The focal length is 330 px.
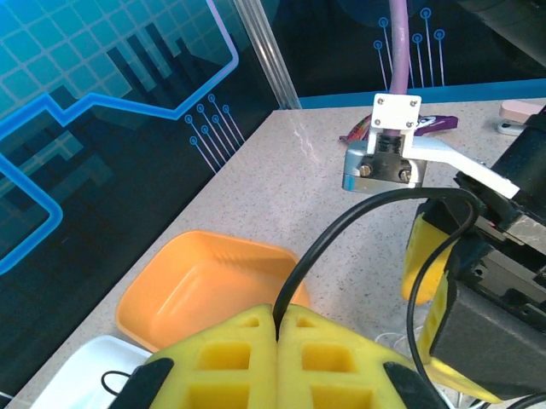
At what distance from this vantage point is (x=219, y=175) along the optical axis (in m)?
0.701

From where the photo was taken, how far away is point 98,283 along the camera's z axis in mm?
564

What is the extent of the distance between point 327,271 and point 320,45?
1.663ft

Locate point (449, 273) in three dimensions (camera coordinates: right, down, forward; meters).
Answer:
(0.080, 0.032, 0.150)

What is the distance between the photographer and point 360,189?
0.166 m

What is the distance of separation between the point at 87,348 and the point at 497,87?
734mm

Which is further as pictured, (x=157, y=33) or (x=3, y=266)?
(x=157, y=33)

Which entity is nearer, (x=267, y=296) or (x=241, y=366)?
(x=241, y=366)

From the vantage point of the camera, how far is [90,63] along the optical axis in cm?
51.2

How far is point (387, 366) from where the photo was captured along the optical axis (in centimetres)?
6.2

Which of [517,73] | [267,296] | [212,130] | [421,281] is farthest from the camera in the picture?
[212,130]

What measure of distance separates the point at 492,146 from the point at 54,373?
2.332 feet

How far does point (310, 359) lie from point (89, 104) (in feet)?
1.870

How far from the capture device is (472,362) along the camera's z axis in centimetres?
14.1

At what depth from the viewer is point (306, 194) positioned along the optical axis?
54.4 centimetres

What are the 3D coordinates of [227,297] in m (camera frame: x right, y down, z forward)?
(-0.062, 0.128, 0.452)

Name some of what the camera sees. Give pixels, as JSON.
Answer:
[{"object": "black cable", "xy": [341, 225]}]

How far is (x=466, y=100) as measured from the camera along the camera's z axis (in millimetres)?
576
